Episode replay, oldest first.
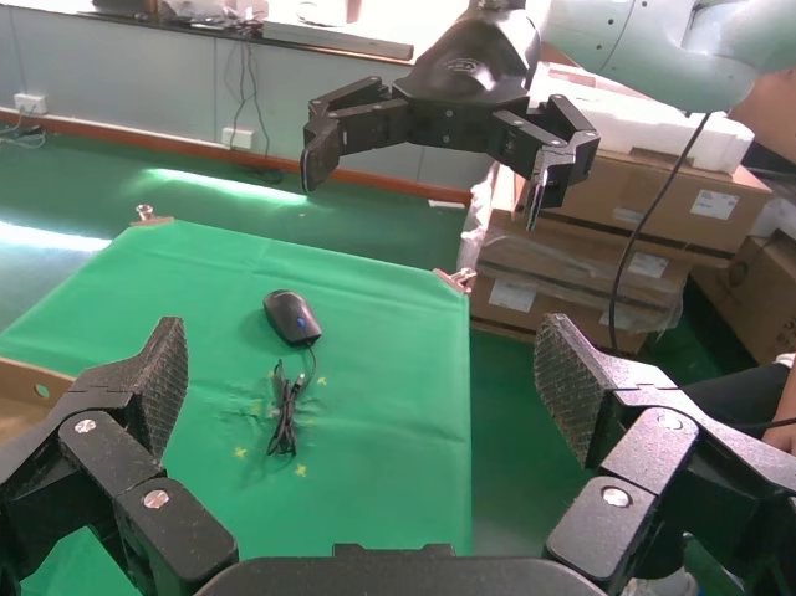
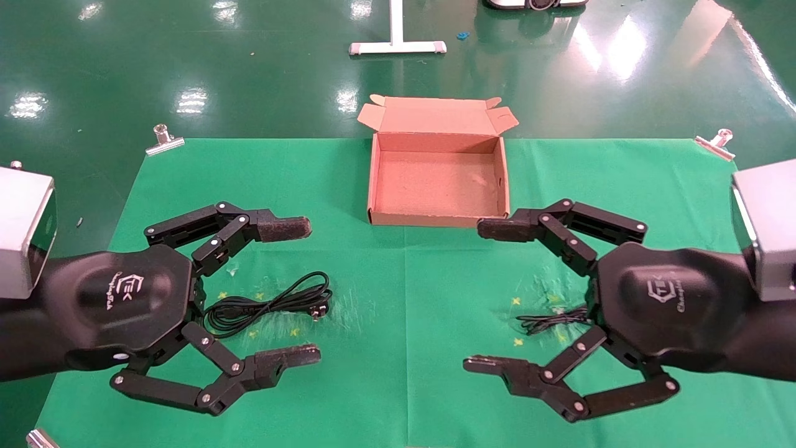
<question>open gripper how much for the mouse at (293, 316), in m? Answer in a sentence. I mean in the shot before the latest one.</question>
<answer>The breadth of the mouse at (293, 316) is about 0.058 meters.</answer>
